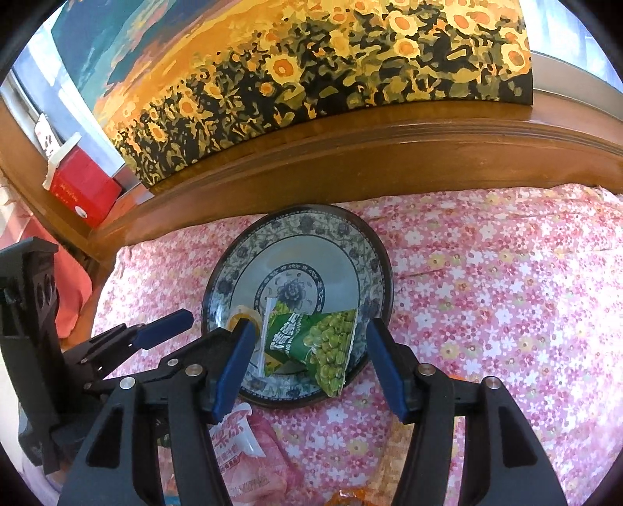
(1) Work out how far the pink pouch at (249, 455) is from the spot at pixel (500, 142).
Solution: 27.9 cm
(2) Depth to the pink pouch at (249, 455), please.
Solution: 11.0 cm
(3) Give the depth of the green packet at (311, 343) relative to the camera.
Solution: 13.8 cm
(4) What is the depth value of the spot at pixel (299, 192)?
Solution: 21.0 cm
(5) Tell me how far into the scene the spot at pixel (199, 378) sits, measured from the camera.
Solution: 6.9 cm
